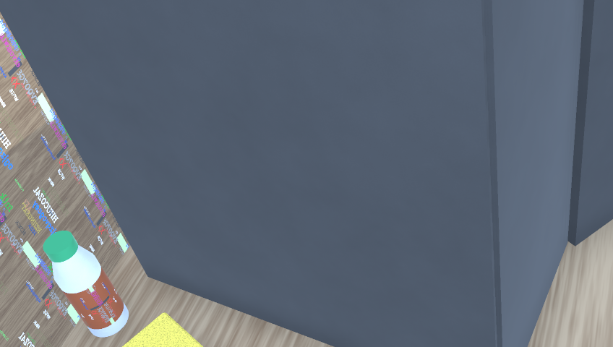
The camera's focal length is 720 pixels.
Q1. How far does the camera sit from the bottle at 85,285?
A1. 0.711 meters

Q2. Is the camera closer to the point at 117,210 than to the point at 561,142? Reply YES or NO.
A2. NO

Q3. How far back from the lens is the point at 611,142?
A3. 0.658 meters

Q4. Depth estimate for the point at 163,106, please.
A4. 0.559 meters

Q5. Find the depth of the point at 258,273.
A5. 0.673 meters

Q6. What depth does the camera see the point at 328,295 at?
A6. 0.634 meters

